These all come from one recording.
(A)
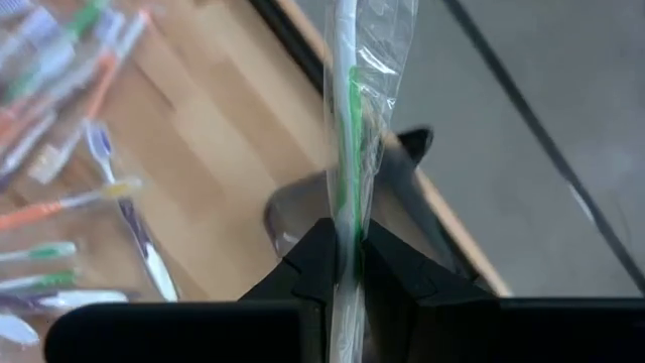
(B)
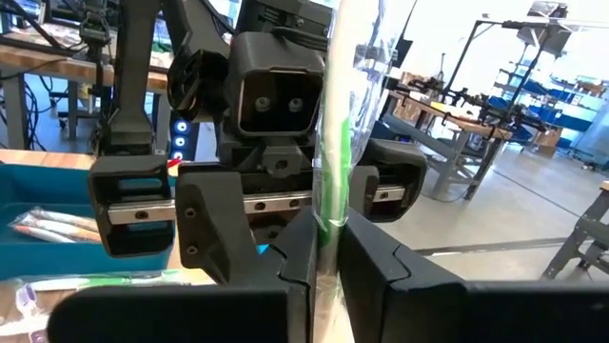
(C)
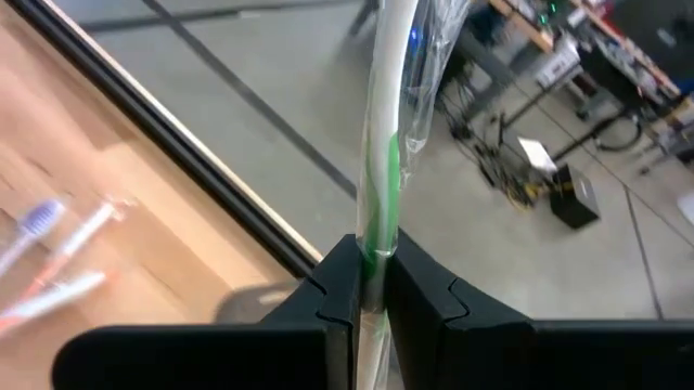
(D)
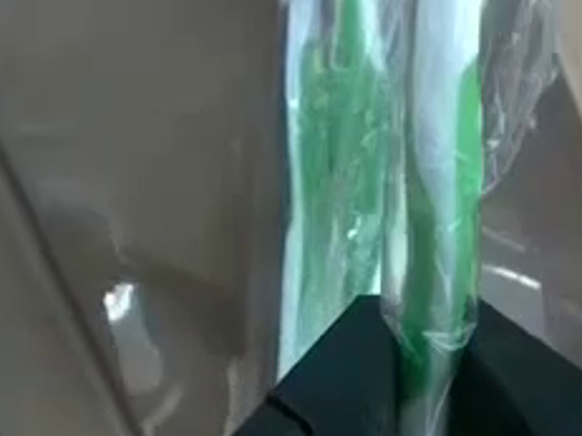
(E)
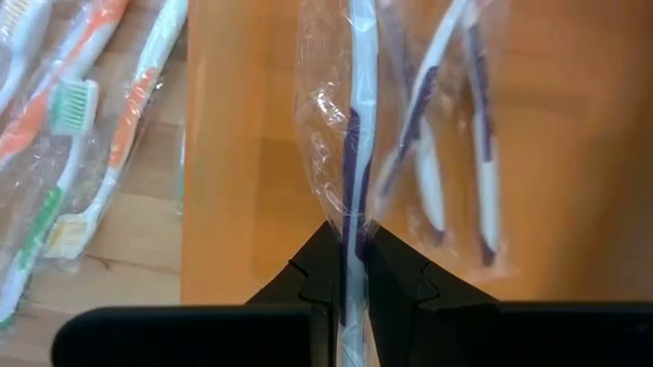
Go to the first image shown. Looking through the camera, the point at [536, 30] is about 159.3 cm away.
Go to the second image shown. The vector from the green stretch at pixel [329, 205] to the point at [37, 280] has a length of 44.2 cm.
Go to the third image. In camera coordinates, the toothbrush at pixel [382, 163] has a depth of 7.4 cm.
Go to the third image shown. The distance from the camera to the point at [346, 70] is 242.7 cm.
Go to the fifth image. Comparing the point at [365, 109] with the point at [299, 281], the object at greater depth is the point at [365, 109].
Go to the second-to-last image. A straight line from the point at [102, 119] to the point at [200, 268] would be 3.7 cm long.
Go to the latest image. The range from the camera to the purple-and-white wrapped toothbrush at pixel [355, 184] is 9.0 cm.
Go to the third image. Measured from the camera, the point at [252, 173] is 149.9 cm away.
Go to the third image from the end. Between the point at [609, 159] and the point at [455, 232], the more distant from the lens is the point at [609, 159].
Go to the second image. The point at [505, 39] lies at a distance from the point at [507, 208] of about 208.6 cm.
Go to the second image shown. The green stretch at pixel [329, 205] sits 8.7 cm from the camera.
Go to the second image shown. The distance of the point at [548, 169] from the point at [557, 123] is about 77.0 cm.
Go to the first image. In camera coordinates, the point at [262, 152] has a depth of 33.3 cm.
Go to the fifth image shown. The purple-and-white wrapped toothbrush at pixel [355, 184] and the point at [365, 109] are 2.0 cm apart.
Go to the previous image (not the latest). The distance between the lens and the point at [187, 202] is 17.4 cm.
